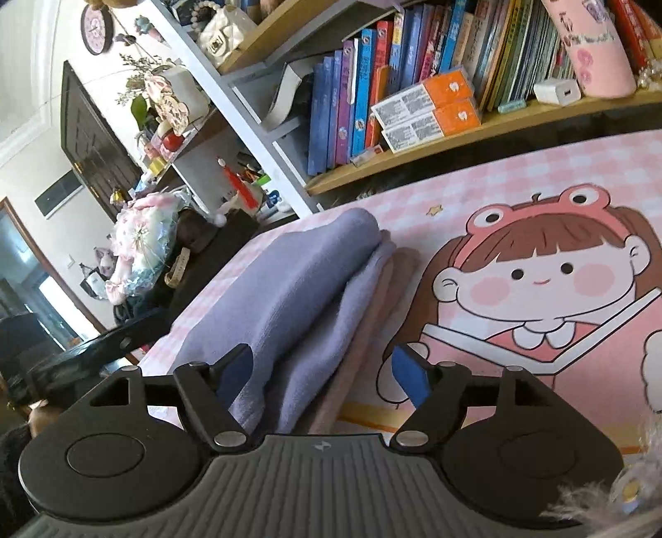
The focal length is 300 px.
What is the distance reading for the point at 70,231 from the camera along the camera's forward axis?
1.97 metres

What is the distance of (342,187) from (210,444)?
1.775 ft

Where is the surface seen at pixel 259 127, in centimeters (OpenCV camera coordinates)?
(-10.7, -26.4, 49.9)

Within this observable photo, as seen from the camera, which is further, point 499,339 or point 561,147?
point 561,147

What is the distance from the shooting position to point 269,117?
0.50 metres

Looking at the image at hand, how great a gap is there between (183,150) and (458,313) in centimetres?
83.1

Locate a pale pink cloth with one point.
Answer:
[372, 314]

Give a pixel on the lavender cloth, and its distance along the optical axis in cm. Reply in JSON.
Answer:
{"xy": [298, 289], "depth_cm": 18.3}

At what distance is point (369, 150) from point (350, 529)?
504 mm

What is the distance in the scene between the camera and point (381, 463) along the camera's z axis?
50mm

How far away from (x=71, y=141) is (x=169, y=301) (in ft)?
7.24

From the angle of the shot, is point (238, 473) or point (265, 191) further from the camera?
point (265, 191)

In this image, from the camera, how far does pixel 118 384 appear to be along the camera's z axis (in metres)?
0.07

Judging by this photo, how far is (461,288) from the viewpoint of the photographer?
20.5 cm

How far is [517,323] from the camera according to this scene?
0.503 ft

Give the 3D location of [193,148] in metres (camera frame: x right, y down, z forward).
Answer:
(-0.388, -0.390, 0.839)

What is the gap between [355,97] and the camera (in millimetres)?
444

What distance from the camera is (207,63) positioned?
0.43 meters

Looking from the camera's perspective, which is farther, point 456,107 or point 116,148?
point 116,148

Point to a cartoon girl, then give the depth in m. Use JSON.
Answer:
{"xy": [538, 282], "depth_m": 0.163}

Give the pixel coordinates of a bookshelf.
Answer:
(413, 83)
